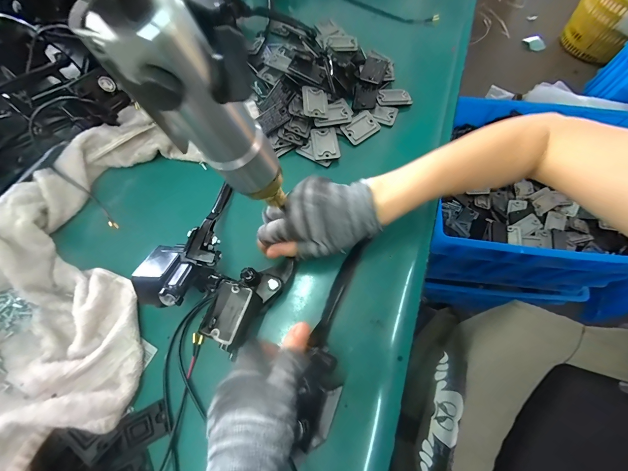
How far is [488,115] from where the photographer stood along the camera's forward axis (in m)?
0.686

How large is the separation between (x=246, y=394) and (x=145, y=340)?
159 mm

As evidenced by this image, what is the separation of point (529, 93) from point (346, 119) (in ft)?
4.336

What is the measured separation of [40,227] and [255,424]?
0.338m

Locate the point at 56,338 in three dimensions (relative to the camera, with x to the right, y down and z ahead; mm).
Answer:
(-269, 108, 297)

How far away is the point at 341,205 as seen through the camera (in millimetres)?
285

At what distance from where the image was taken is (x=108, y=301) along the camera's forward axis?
30.7 centimetres

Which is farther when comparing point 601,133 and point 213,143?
point 601,133

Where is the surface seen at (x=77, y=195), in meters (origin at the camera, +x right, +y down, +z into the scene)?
(-0.298, -0.051, 0.358)

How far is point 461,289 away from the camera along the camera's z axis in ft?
2.704

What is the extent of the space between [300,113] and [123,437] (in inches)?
16.42

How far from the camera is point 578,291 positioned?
782 mm

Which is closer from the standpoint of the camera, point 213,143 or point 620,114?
point 213,143

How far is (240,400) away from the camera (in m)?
0.211

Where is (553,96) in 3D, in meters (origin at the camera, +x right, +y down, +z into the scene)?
(1.001, -0.581, 1.182)

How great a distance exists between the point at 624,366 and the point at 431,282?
68.7 centimetres

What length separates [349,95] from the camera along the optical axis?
432mm

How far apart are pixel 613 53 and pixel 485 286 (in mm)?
1696

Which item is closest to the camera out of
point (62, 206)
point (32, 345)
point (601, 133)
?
point (601, 133)

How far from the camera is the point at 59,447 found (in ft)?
0.819

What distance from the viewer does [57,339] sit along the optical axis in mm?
297

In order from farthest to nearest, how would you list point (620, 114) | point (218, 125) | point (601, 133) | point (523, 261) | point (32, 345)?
point (620, 114) → point (523, 261) → point (32, 345) → point (601, 133) → point (218, 125)
